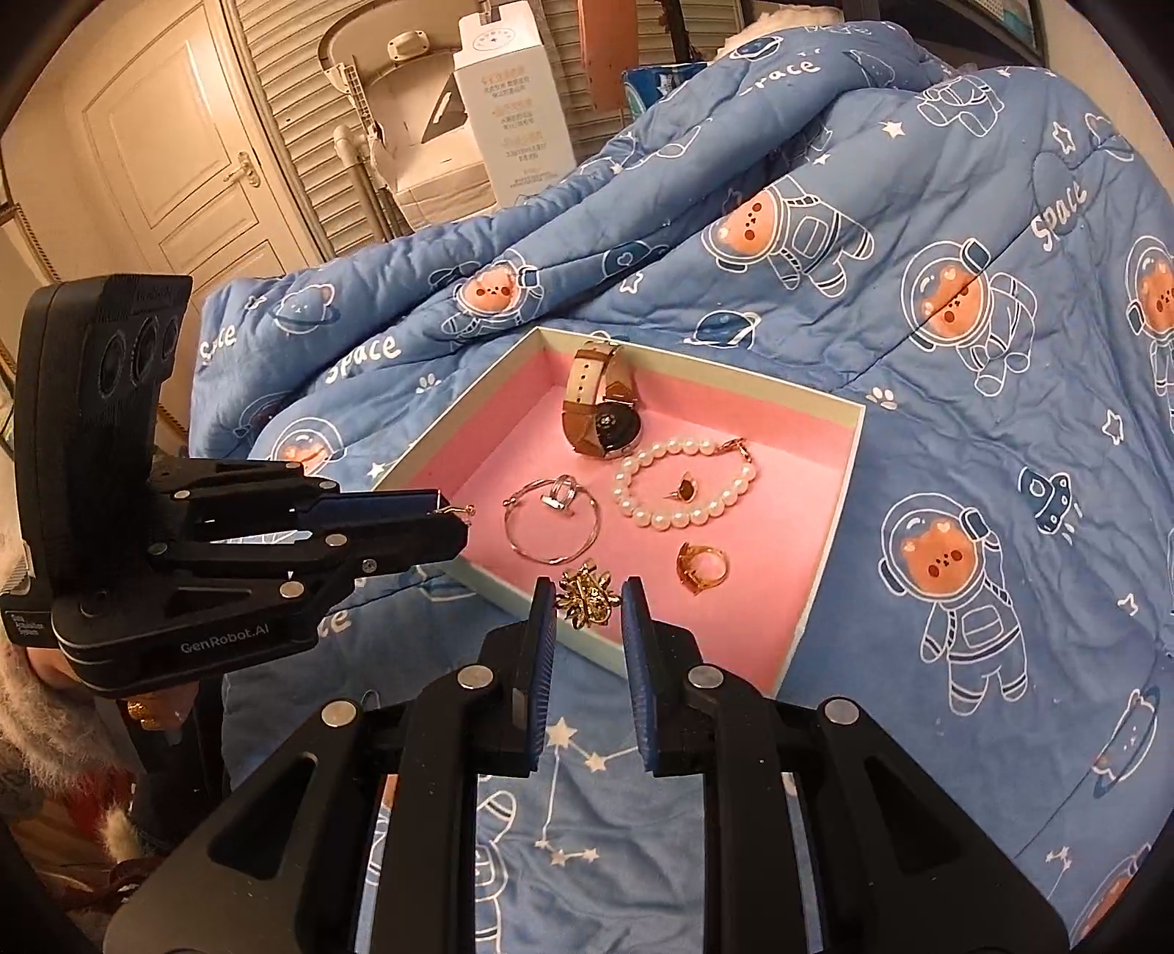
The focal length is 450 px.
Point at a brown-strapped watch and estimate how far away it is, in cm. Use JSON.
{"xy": [588, 428], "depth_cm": 22.9}
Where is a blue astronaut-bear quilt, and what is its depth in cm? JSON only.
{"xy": [837, 213], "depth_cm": 20.9}
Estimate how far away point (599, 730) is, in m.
0.16
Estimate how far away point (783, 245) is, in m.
0.24
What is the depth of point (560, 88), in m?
0.40
